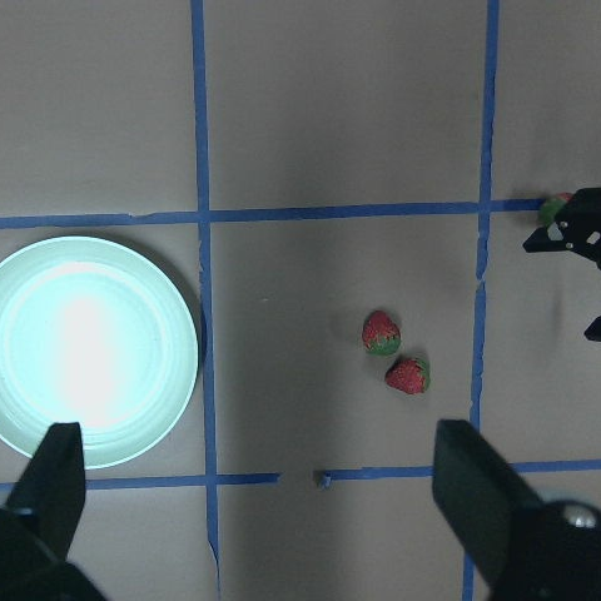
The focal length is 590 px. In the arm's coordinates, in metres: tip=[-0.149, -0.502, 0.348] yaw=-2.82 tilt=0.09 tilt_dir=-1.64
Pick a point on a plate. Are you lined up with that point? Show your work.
Plate: at (78, 332)
Where the gripper would land: (225, 294)
Gap right in the picture ≈ -0.126 m
Gap up in the picture ≈ -0.030 m
Picture right, in the arm's axes = (cos(yaw), sin(yaw)) = (cos(-2.82), sin(-2.82)) = (-0.949, -0.316)
Picture up, in the arm's axes = (-sin(yaw), cos(yaw)) = (0.316, -0.949)
Move = gap right * picture right + gap up * picture up = -0.126 * (-0.949, -0.316) + (-0.030) * (0.316, -0.949) = (0.110, 0.068) m
Target = tip + move = (-0.149, -0.502) + (0.110, 0.068) = (-0.039, -0.434) m
Length of the move = sqrt(0.110^2 + 0.068^2) = 0.129 m
Lined up (within 0.02 m)? 0.129 >= 0.02, so no
